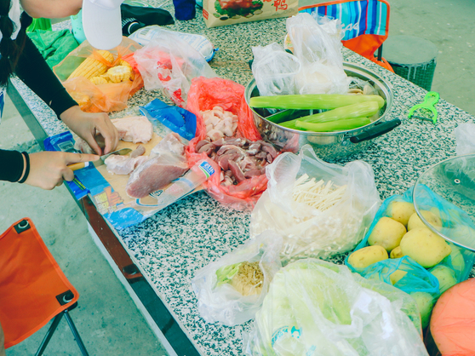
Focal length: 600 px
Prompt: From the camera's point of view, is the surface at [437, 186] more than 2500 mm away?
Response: No

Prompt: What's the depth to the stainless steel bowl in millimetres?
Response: 1163

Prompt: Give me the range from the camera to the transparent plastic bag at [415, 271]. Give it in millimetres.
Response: 921

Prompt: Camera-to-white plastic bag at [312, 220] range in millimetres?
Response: 1005

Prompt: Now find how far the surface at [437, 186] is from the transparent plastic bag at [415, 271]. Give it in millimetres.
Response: 181

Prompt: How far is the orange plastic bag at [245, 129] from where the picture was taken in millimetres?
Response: 1297

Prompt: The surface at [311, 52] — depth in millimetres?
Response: 1368

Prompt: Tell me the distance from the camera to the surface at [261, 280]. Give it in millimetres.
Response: 962

